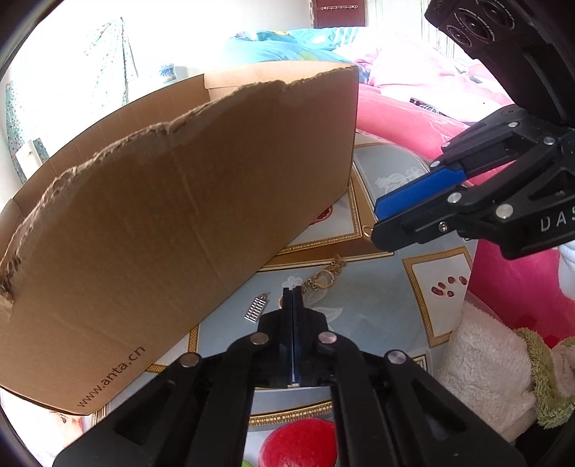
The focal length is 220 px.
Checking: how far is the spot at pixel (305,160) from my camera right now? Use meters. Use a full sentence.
Along the camera's viewing axis, the spot at pixel (305,160) is 0.115 m out.
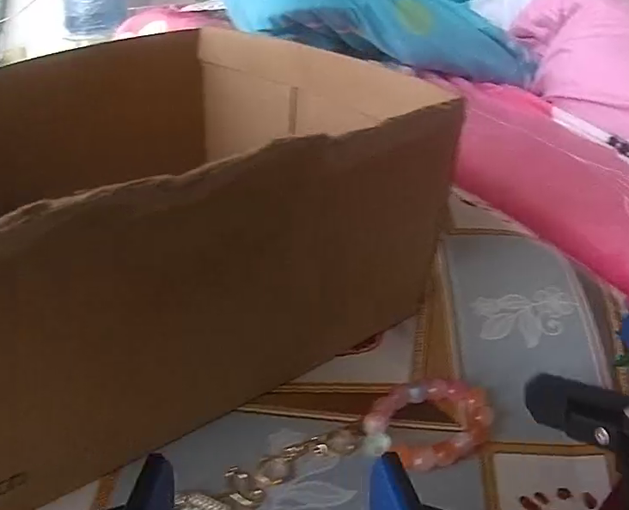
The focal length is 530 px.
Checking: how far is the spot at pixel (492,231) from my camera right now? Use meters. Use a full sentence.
Along the camera's viewing axis, the spot at pixel (492,231) is 0.314 m out.
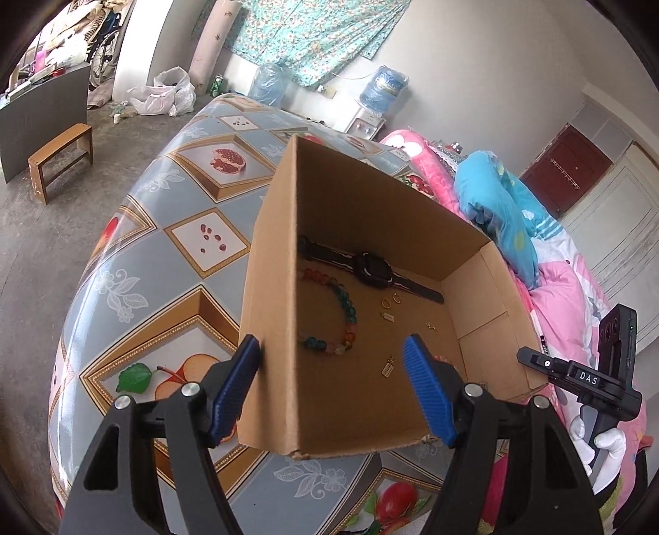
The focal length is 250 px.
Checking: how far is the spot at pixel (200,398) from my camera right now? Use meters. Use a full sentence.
Along the camera's viewing axis, the spot at pixel (200,398) is 0.066 m out.
